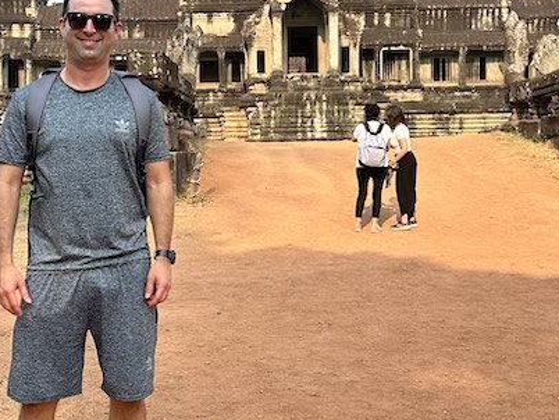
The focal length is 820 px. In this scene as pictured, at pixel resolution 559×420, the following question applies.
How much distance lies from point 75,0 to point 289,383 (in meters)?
2.53

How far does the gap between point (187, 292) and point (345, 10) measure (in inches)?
1247

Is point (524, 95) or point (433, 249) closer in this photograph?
point (433, 249)

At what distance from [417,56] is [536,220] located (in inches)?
1161

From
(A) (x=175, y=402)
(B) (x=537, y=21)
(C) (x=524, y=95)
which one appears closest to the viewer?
(A) (x=175, y=402)

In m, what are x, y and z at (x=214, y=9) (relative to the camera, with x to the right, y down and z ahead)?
(-3.12, -9.69, 38.79)

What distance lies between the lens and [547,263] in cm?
812

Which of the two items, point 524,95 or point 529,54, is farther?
point 529,54

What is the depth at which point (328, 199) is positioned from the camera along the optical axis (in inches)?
511

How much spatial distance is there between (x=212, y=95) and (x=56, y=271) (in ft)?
95.6

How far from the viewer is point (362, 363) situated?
189 inches

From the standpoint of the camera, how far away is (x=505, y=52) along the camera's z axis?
4015 cm

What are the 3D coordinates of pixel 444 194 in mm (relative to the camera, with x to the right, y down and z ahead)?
(2605, -267, 13059)

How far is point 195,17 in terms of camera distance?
38.8 metres

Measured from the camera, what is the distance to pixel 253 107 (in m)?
27.5

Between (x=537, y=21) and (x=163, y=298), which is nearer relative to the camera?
(x=163, y=298)

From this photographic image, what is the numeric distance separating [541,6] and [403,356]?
4741 centimetres

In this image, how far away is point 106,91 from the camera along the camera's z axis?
108 inches

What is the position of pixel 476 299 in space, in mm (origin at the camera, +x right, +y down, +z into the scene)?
(1534, 694, 6487)

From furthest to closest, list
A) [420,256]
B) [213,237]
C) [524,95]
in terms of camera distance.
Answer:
[524,95], [213,237], [420,256]

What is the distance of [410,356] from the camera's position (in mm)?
4950

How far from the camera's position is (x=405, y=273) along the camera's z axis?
7653 millimetres

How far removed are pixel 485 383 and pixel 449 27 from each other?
130 ft
